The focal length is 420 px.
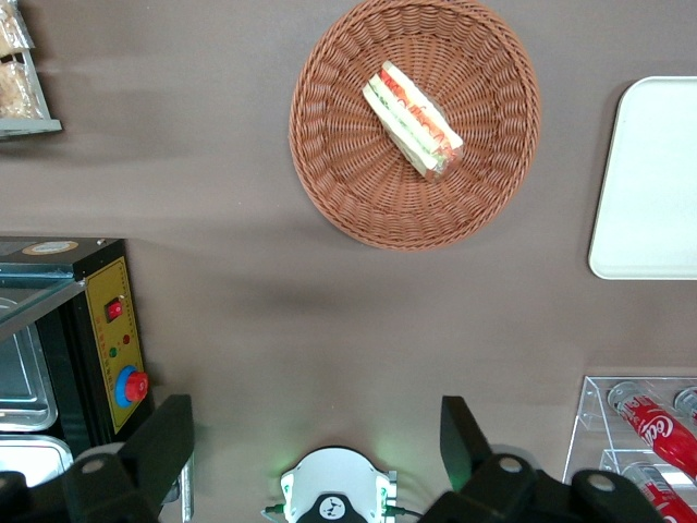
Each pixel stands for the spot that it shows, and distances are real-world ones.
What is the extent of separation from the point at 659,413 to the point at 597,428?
0.124 metres

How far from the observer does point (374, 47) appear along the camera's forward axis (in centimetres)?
50.7

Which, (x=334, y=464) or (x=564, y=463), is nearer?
(x=334, y=464)

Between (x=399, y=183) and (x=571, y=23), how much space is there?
0.909 ft

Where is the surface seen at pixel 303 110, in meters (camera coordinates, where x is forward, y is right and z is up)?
(0.496, -0.057, 0.184)

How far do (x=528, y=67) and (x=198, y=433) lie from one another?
72.5cm

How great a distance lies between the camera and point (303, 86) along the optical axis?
48.2cm

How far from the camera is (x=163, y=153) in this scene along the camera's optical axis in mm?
563

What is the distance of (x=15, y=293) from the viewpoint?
46.6 cm

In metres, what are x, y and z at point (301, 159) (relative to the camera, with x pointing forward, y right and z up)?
(0.512, -0.061, 0.130)

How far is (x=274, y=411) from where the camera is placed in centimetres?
69.7

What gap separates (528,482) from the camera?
9.8 cm

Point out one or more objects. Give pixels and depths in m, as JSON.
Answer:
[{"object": "basket", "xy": [327, 163], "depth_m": 0.547}, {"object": "sandwich", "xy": [411, 118], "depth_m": 0.454}]

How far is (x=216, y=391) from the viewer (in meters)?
0.687

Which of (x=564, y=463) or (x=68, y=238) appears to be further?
(x=564, y=463)

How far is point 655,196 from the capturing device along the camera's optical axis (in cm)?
56.9

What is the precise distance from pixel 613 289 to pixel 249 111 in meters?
0.570

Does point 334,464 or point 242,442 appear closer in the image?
point 334,464
